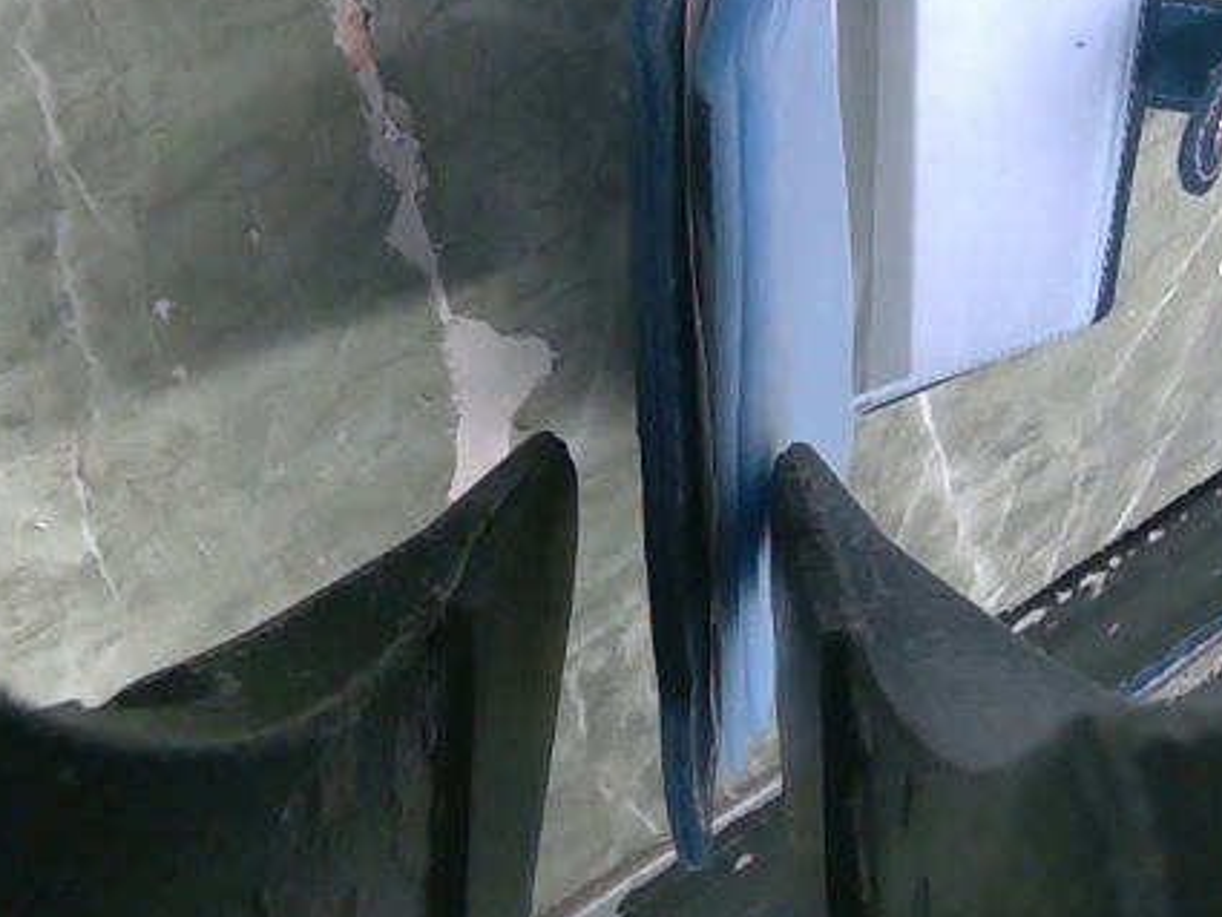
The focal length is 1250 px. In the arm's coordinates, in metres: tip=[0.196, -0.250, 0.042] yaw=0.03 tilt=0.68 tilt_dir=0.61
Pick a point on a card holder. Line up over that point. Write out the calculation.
Card holder: pixel (907, 27)
Going straight down, the gripper lands at: (670, 455)
Gap right in the image ≈ 0.059 m
Gap up in the image ≈ 0.034 m
Image right, in the arm's axes = (cos(yaw), sin(yaw)) = (cos(0.03), sin(0.03)) = (1.000, 0.030)
Image up, in the arm's axes = (-sin(yaw), cos(yaw)) = (-0.030, 1.000)
Move = gap right × image right + gap up × image up = 0.059 × (1.000, 0.030) + 0.034 × (-0.030, 1.000) = (0.058, 0.036) m
Goal = tip + move = (0.196, -0.250) + (0.058, 0.036) = (0.254, -0.214) m
Length of the move = √(0.058² + 0.036²) = 0.068 m
Lined up already (within 0.02 m)? 0.068 ≥ 0.02, so no
